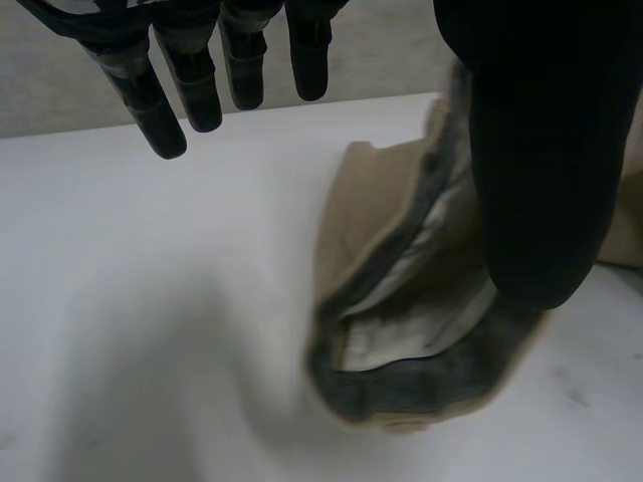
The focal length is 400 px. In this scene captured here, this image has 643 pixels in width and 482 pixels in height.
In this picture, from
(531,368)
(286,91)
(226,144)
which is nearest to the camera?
(531,368)

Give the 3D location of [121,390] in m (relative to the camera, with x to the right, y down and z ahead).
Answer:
(-0.100, 0.073, 0.195)

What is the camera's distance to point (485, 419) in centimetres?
18.9

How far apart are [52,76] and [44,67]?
0.046 ft

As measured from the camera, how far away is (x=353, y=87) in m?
0.816

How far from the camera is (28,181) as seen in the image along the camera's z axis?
1.387ft

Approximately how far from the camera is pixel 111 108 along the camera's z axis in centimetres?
63.2

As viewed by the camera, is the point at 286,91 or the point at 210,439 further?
the point at 286,91

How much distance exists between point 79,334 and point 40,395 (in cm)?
4.1

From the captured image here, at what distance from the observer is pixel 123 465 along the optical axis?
0.165 metres

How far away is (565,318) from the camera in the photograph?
247 millimetres

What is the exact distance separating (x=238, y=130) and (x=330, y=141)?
156 millimetres

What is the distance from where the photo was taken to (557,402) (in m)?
0.197

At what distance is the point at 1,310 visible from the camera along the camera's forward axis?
0.241 metres

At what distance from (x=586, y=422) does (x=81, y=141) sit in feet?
2.130

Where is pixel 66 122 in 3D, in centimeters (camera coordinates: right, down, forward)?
(-40.0, -19.2, 61.1)

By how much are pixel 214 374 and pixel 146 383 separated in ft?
0.111

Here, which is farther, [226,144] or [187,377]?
[226,144]

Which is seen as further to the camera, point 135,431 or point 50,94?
point 50,94

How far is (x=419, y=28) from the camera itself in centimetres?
82.3

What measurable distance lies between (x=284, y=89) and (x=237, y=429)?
2.251 feet

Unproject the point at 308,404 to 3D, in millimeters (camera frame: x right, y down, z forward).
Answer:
(-7, 79, 195)

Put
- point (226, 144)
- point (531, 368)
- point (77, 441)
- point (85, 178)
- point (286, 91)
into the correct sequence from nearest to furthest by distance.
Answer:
point (77, 441) < point (531, 368) < point (85, 178) < point (226, 144) < point (286, 91)
